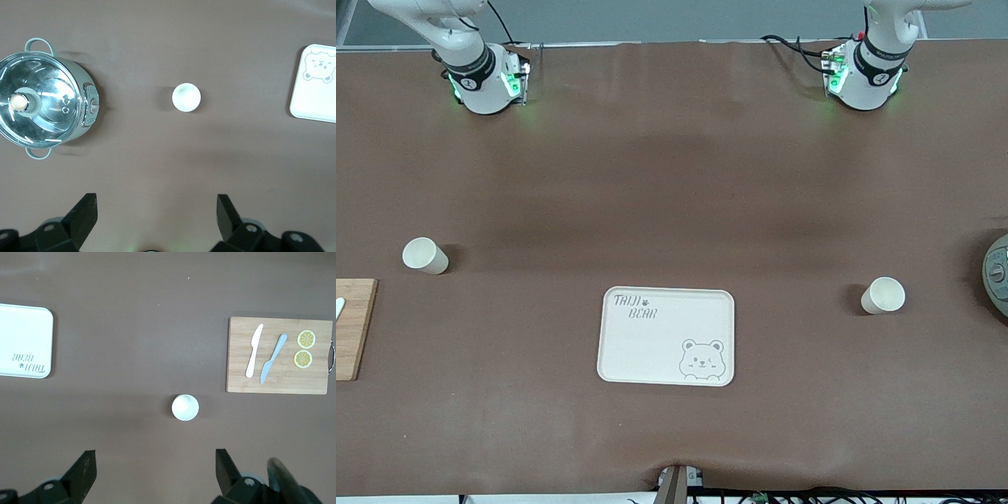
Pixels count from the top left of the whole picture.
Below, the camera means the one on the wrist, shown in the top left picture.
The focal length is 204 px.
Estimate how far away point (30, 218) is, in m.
0.70
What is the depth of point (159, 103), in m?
0.64
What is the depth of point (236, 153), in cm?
66.2
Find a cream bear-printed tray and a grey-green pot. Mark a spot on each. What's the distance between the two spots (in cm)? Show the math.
Cream bear-printed tray: pixel (315, 100), depth ≈ 62.9 cm
Grey-green pot: pixel (87, 105), depth ≈ 52.7 cm
Offset across the image ≈ 67.2 cm
Depth offset = 62.9 - 52.7 = 10.2 cm
Distance = √(offset across the image² + depth offset²) = √(67.2² + 10.2²) = 68.0 cm
